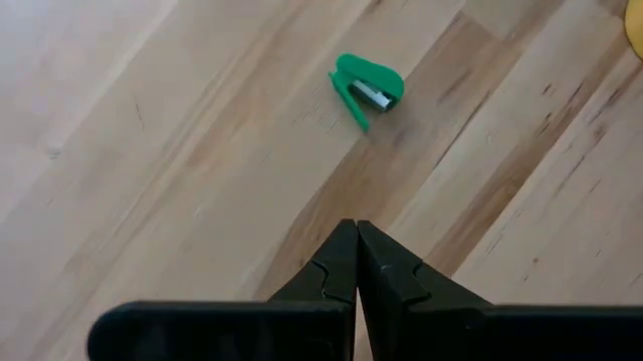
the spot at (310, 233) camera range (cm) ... 18.5
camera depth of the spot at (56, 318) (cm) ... 18.8
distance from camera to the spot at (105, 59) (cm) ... 19.3
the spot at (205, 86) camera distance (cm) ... 19.1
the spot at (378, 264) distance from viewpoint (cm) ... 7.4
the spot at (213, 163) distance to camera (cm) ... 18.9
